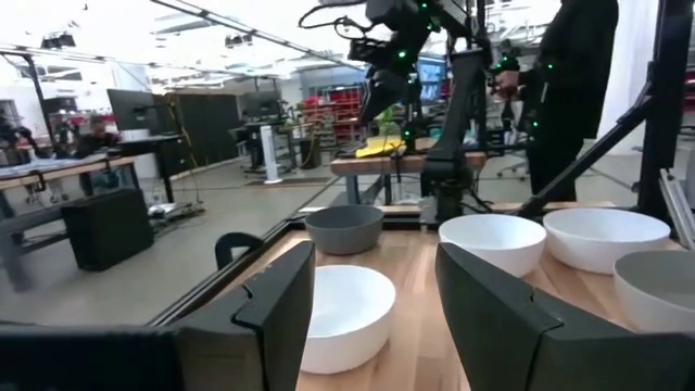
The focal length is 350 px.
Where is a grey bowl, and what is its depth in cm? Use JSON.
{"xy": [353, 231], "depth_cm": 66.1}
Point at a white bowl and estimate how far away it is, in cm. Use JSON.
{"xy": [503, 238], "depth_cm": 61.5}
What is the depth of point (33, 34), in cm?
433.9
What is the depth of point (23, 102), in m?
3.883
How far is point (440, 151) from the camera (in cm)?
71.2
